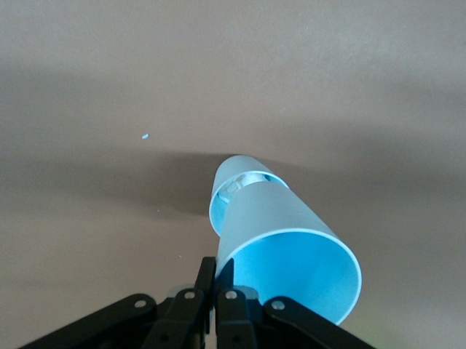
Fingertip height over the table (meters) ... 0.170
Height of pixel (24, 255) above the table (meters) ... 0.000
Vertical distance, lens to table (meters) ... 0.301
